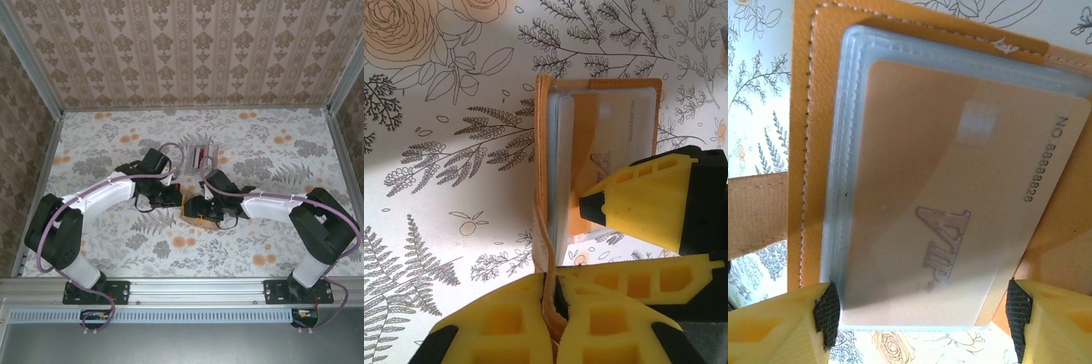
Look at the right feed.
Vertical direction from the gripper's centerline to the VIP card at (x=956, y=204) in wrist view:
Up.
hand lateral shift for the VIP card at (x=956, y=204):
Right by 0.009 m.
